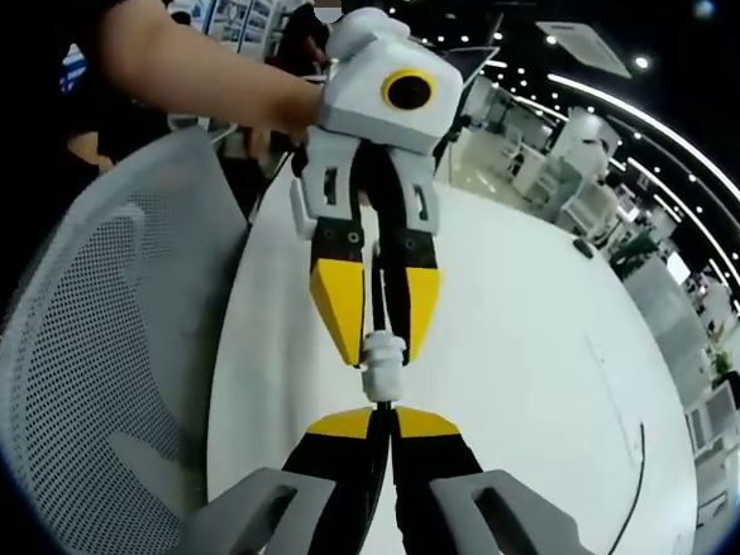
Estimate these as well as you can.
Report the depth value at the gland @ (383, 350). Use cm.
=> About 11 centimeters from the camera.
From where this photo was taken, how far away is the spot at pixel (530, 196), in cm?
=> It's 305 centimeters away.
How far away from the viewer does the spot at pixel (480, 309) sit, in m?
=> Close to 0.35 meters.
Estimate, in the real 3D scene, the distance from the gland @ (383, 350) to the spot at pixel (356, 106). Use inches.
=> They're about 5 inches apart.
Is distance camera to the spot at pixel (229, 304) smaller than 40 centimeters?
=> Yes
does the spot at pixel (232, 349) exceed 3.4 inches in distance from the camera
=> Yes
